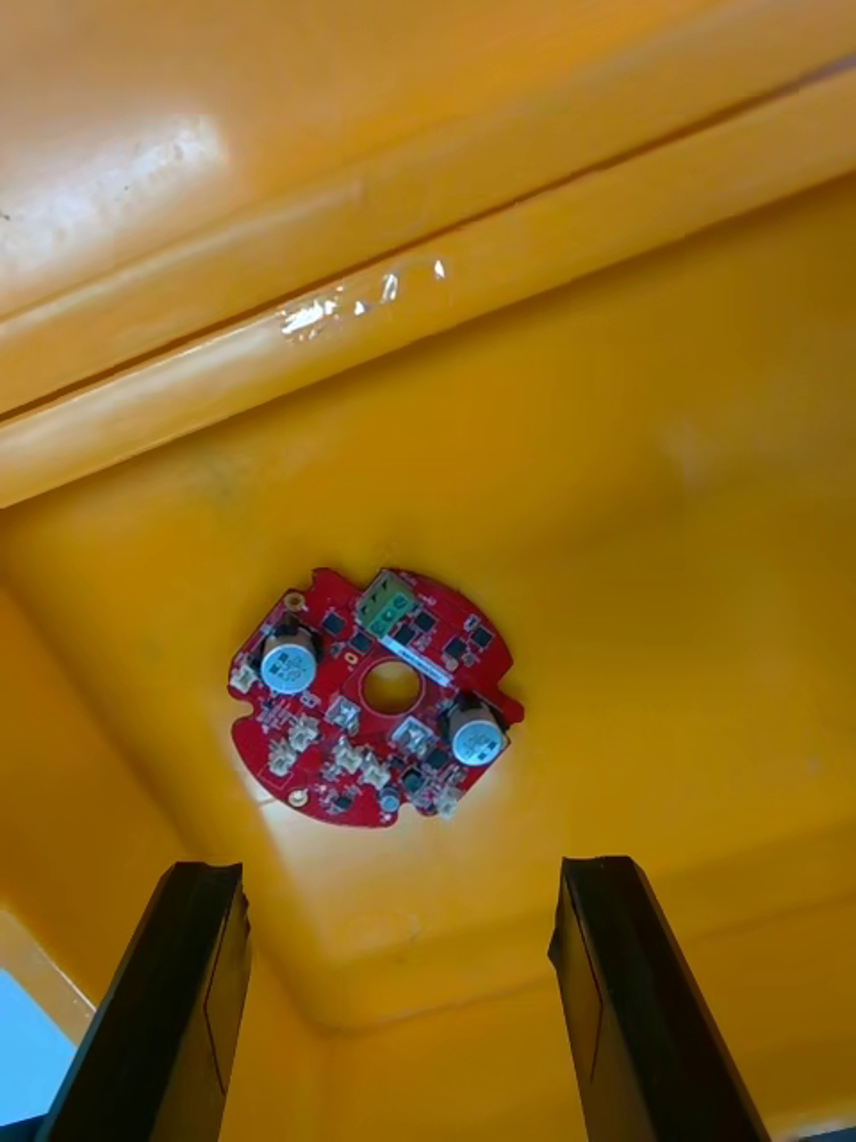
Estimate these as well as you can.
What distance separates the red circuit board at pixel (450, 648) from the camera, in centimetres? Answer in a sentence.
The red circuit board at pixel (450, 648) appears at a camera distance of 22.1 cm.
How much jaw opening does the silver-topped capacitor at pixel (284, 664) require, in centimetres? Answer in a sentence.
The real-world width of the silver-topped capacitor at pixel (284, 664) is close to 1.7 cm.
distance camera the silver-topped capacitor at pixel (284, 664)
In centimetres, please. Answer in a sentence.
The camera is separated from the silver-topped capacitor at pixel (284, 664) by 19.9 cm.
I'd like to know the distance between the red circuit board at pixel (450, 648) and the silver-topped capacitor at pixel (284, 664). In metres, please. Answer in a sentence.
In the real scene, the red circuit board at pixel (450, 648) and the silver-topped capacitor at pixel (284, 664) are separated by 0.053 m, point to point.
